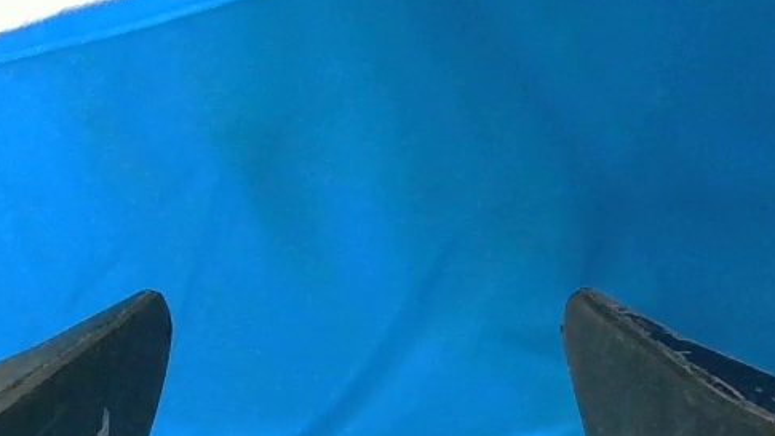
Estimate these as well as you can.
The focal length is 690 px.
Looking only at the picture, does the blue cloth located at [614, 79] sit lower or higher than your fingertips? higher
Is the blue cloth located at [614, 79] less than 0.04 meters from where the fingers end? no
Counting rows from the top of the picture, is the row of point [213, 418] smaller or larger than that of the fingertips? larger
